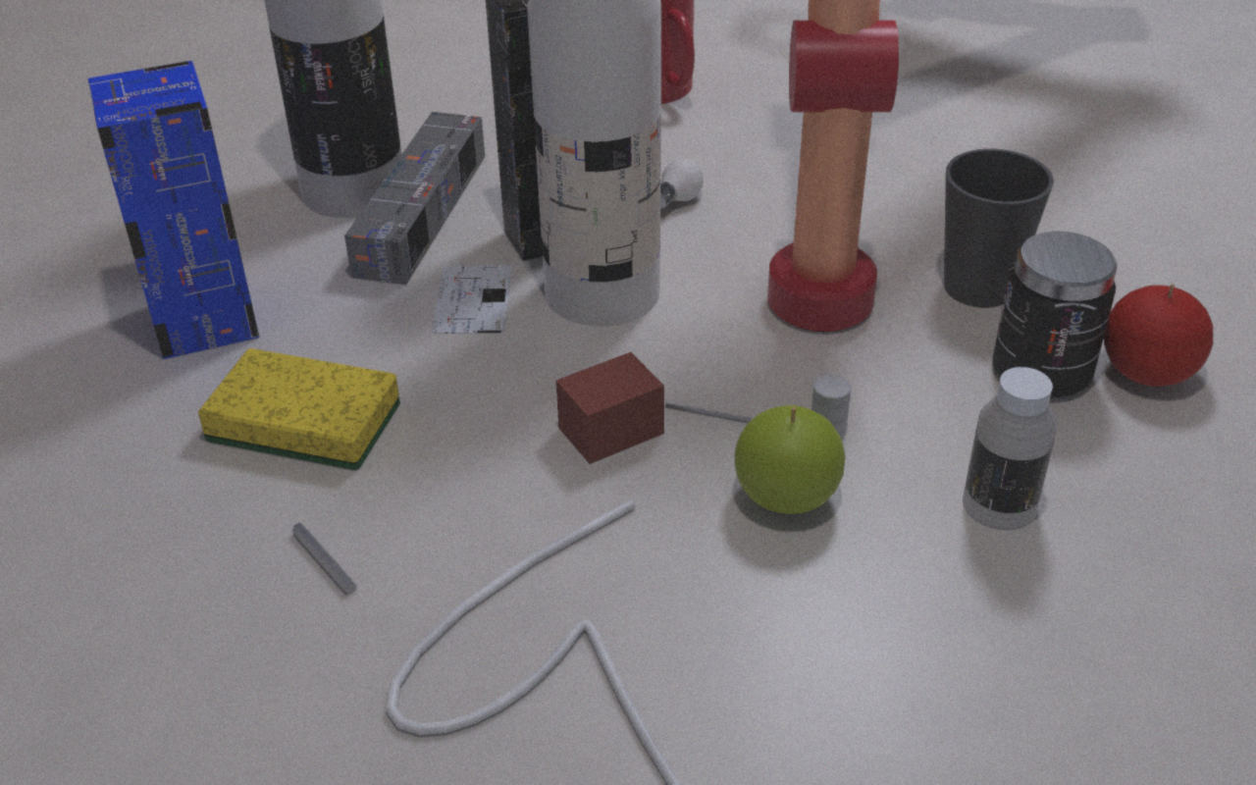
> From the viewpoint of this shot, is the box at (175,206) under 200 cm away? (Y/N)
Y
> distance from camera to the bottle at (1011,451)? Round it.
~83 cm
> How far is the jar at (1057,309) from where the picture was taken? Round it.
~92 cm
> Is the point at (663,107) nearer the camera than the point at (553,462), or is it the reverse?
the point at (553,462)
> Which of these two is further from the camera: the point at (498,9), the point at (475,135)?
the point at (475,135)
